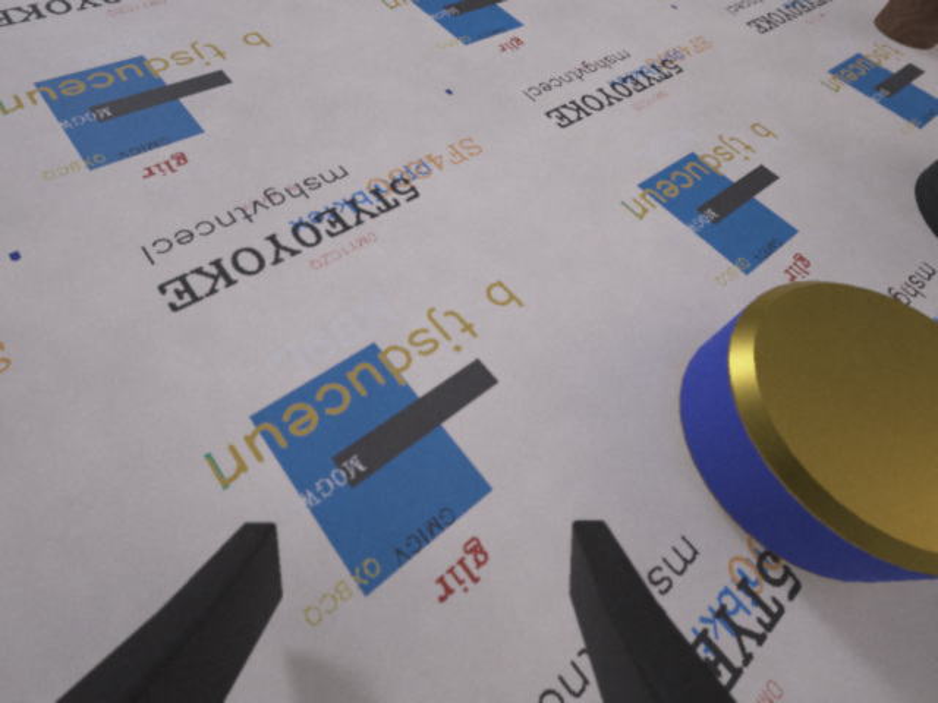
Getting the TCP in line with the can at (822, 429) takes ten centimetres to the right and three centimetres up.
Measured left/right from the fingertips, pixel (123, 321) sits ten centimetres to the left.
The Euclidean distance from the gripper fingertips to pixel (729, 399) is nine centimetres.
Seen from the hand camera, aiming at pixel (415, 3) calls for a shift up.
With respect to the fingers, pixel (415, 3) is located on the left.
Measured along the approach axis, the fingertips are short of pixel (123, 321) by five centimetres.
